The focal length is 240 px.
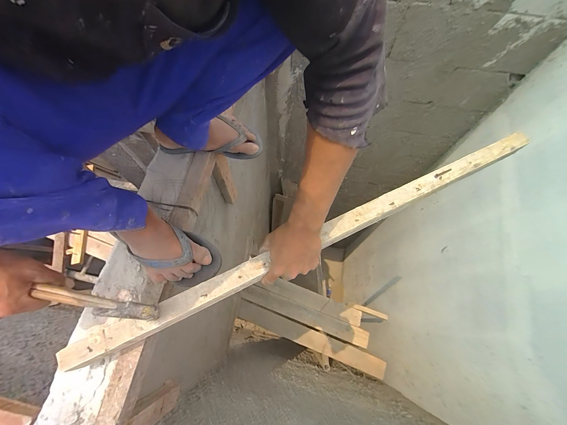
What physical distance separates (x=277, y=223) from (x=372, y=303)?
1087mm

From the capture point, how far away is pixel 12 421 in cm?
37.9

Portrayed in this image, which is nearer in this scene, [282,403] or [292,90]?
[282,403]

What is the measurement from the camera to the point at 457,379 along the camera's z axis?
3.262ft

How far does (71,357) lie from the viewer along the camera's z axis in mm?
371

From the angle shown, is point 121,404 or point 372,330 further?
point 372,330

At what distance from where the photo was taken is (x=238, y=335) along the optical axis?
2.171 m

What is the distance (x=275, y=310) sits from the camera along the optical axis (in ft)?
5.245

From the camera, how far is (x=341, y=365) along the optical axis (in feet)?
6.136

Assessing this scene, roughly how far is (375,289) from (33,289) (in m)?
2.187

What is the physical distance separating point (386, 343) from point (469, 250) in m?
0.908

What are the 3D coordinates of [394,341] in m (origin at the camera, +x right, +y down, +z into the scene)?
(0.713, 0.826, 1.537)

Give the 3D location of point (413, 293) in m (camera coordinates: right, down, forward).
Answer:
(0.808, 0.504, 1.496)

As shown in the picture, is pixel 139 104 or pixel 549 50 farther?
pixel 549 50

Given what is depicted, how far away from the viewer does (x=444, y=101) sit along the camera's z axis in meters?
1.108

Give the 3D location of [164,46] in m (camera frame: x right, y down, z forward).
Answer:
(-0.136, -0.191, 0.276)

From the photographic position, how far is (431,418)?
1056mm

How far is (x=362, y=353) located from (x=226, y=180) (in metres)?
1.445

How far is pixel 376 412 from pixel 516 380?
51.1 cm

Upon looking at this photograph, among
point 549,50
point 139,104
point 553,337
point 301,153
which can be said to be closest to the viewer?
point 139,104

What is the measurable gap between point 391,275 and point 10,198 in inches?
79.53

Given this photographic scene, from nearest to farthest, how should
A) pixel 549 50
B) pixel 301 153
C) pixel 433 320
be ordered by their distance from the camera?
pixel 549 50
pixel 433 320
pixel 301 153

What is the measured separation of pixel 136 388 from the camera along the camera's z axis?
1.401 ft
